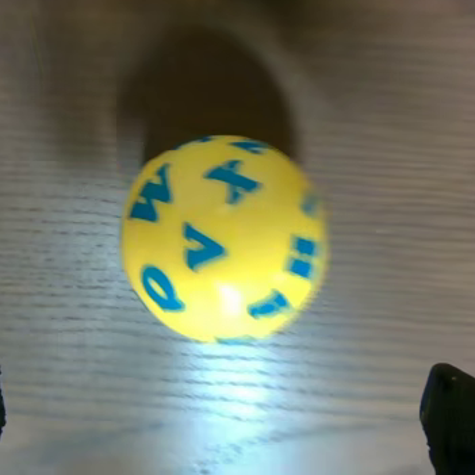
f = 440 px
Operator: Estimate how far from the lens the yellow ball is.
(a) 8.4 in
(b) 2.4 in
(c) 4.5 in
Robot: (c)
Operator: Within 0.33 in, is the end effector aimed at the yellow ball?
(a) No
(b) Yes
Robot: (a)
